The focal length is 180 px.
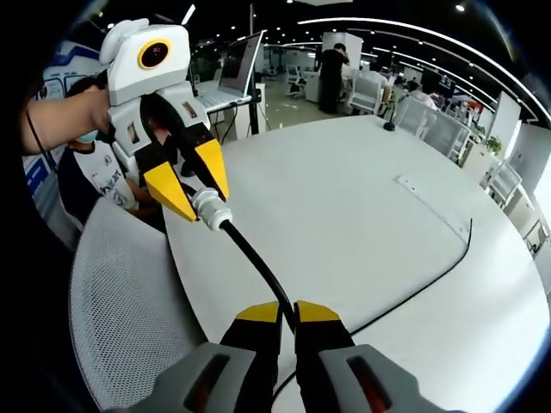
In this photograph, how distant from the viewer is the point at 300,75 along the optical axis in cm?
357.2

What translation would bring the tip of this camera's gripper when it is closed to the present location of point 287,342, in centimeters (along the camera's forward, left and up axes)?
(8.2, -0.3, -11.6)

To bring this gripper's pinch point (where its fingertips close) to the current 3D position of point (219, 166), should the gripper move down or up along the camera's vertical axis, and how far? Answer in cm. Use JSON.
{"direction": "up", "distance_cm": 9.8}

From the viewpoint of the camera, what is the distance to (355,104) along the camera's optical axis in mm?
2347

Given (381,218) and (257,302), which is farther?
(381,218)

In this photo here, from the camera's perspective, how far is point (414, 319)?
20.9cm

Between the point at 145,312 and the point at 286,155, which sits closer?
the point at 145,312

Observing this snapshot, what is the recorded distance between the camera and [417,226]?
0.344 meters

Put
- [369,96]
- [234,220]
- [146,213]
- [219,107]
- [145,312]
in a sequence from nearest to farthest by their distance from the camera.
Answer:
[145,312] < [234,220] < [219,107] < [146,213] < [369,96]

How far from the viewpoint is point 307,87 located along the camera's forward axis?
3450mm

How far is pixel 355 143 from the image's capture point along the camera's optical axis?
60.6 centimetres

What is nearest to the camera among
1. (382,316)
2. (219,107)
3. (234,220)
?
(382,316)

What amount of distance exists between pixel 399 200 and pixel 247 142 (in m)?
0.504

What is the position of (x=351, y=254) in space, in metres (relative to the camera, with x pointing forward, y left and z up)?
(0.304, -0.124, -0.072)

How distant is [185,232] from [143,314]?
189 millimetres

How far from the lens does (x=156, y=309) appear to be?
0.653 ft

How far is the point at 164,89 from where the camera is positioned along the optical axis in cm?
11.4

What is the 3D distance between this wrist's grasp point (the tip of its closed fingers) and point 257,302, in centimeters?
14.6

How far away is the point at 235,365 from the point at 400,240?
382 mm

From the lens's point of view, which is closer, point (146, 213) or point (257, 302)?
point (257, 302)

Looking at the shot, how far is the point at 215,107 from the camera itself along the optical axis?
0.462 meters

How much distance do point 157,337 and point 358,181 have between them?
0.535 m

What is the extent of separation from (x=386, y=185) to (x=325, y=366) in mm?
499

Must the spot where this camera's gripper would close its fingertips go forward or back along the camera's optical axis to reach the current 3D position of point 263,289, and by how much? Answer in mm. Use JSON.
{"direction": "forward", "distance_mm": 137}

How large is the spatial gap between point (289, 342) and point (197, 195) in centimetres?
22.2

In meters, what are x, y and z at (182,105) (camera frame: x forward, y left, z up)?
(0.124, 0.090, 0.097)

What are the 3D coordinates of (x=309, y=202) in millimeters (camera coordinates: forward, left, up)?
(389, -59, 24)
